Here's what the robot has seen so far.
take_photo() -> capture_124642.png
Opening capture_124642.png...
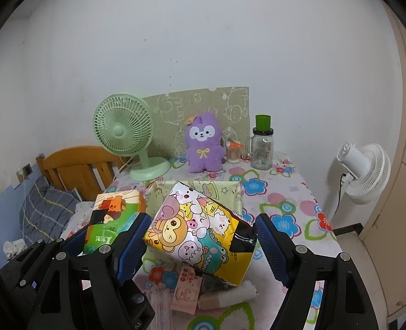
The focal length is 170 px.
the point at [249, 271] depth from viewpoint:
9.7in
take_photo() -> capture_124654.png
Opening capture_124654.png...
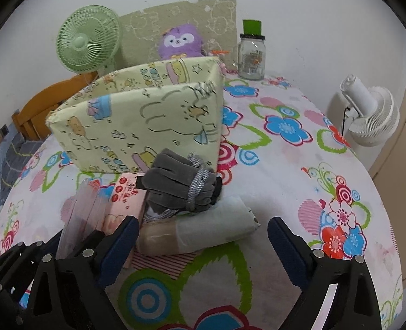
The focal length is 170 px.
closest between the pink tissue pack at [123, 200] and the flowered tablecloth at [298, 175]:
The pink tissue pack
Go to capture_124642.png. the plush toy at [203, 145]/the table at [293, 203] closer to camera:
The table
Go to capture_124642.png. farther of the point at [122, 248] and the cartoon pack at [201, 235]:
The cartoon pack at [201, 235]
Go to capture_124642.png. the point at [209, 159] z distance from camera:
22.3in
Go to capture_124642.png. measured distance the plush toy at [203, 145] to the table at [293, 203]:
13.5in
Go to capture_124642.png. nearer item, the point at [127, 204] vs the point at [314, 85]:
The point at [127, 204]
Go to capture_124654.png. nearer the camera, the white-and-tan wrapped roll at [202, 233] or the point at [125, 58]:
The white-and-tan wrapped roll at [202, 233]
